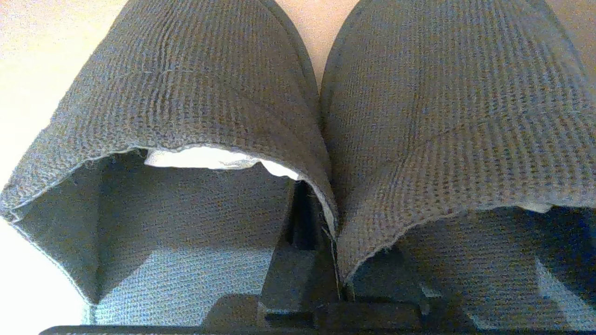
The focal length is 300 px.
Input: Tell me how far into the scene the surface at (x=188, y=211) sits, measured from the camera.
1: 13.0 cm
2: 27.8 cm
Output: 1
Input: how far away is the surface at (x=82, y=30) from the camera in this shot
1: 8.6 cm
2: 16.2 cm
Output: 2
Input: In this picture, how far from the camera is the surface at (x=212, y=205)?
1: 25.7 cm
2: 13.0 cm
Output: 2
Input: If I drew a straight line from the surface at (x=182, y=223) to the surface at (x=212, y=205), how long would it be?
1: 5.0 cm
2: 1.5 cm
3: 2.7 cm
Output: 2
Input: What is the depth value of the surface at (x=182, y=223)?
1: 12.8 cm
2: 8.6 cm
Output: 1
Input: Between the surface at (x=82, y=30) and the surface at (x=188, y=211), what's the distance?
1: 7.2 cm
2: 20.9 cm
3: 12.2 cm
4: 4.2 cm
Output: 3
